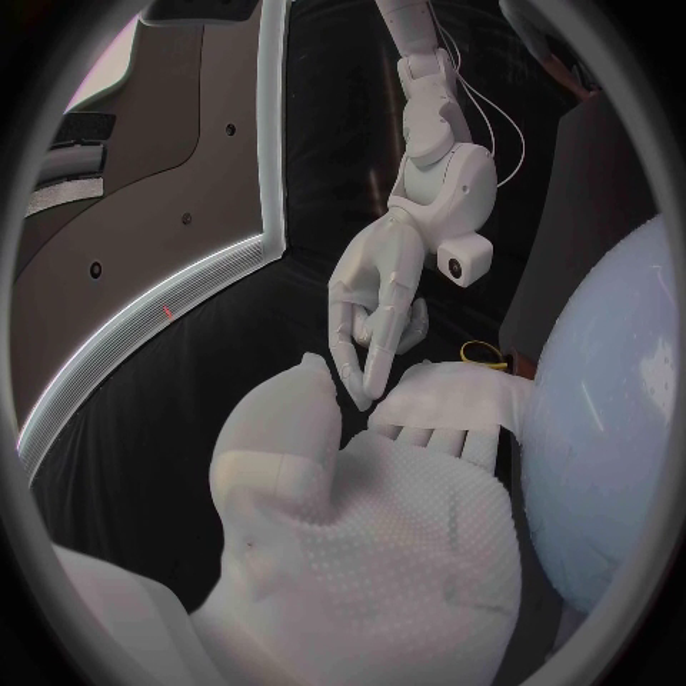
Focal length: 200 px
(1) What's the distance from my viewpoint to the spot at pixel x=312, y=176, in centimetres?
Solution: Roughly 116.4 cm from the viewpoint.
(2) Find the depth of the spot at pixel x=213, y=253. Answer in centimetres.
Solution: 106.6 cm.
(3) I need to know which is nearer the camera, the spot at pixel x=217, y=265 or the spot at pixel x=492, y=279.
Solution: Going with the spot at pixel x=492, y=279.
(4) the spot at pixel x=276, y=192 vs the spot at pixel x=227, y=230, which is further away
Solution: That would be the spot at pixel x=276, y=192.
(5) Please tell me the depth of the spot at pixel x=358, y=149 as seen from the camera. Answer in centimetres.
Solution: 92.4 cm, roughly.
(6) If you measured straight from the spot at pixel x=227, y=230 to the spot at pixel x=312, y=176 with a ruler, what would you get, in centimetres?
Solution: Approximately 65.3 cm.
